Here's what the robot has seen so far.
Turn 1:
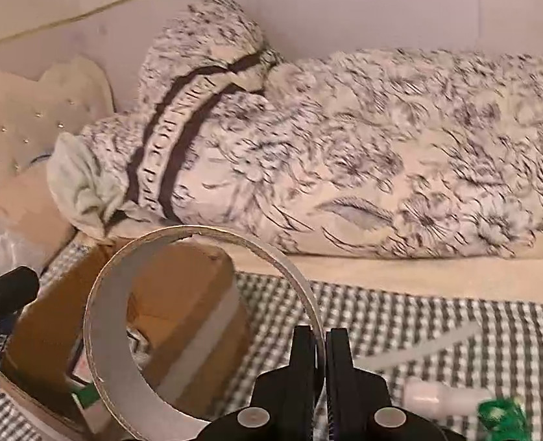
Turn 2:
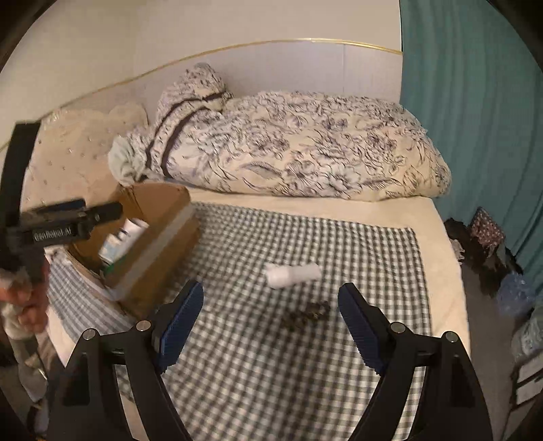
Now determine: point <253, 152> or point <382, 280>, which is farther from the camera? point <253, 152>
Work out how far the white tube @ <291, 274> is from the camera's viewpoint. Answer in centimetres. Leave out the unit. 38.3
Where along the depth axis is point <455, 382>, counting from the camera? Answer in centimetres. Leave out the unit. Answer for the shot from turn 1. 41.0
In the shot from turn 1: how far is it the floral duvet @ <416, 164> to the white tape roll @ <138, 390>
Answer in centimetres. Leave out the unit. 57.8
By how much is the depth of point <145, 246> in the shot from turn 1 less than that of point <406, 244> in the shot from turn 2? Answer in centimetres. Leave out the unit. 27.8
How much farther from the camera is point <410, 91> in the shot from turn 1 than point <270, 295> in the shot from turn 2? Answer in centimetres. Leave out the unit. 36.1
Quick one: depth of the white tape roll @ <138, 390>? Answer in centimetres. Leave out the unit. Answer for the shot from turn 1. 15.6
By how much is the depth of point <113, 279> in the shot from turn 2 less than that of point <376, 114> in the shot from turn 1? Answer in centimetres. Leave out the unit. 48.2
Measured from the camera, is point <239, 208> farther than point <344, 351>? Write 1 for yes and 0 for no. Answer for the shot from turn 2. 1
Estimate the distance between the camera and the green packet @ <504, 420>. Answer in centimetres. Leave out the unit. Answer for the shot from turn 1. 31.8
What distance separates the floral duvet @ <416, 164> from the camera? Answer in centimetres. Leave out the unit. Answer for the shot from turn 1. 62.3
